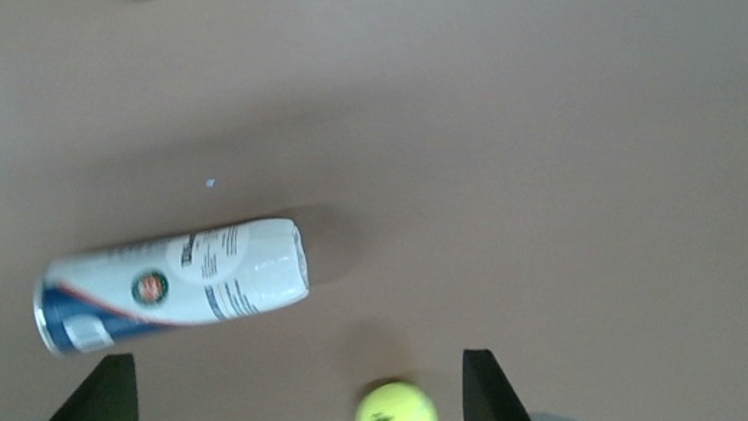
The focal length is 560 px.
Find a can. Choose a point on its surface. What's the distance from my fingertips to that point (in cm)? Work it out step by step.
Where the fingertips would meet: at (300, 360), depth: about 16.4 cm
Can: at (106, 298), depth: about 43.4 cm
Forward = object depth - fingertip depth = 43.4 - 16.4 = 27.0 cm
Right of the fingertips: about -17.1 cm
Down from the fingertips: about 5.1 cm
Distance = sqrt(forward^2 + right^2 + down^2) = sqrt(27.0^2 + (-17.1)^2 + 5.1^2) = 32.4 cm
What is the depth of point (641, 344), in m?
0.529
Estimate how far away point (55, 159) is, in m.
0.483
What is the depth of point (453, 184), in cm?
49.4
